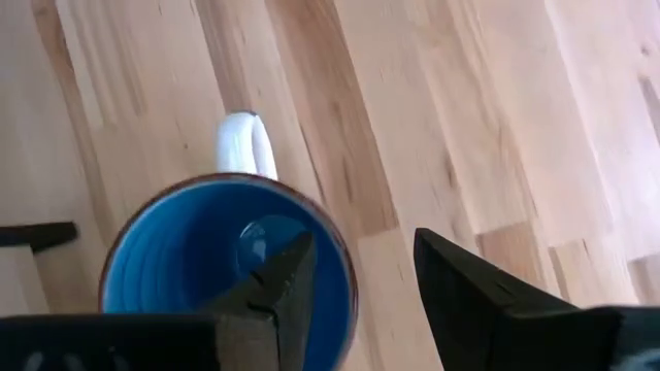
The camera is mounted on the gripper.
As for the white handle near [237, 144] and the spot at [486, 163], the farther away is the spot at [486, 163].
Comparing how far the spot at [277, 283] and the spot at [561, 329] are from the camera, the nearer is the spot at [561, 329].
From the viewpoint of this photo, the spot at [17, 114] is 21.6 centimeters away.
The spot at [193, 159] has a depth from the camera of 21.7 centimeters.
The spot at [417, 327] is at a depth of 21.4 centimeters.
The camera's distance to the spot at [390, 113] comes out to 21.8 centimeters.
